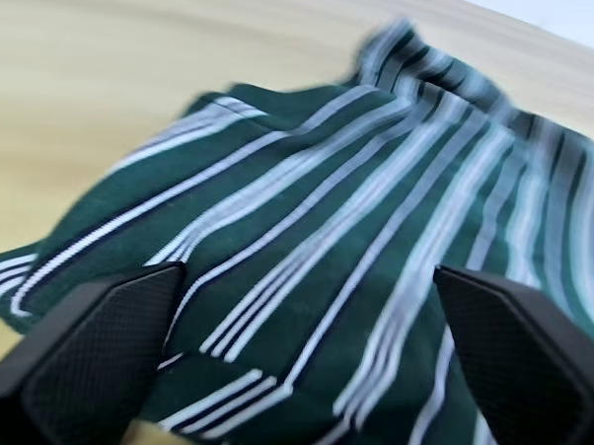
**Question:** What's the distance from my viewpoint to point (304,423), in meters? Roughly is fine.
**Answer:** About 0.09 meters.

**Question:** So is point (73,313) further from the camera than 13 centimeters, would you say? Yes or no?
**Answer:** No.

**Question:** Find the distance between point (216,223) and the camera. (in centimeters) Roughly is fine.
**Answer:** About 12 centimeters.

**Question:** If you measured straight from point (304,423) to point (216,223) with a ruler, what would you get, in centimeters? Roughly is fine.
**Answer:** About 8 centimeters.

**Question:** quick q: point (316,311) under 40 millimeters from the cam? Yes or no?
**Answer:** No.

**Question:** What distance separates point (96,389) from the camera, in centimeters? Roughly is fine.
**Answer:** About 6 centimeters.

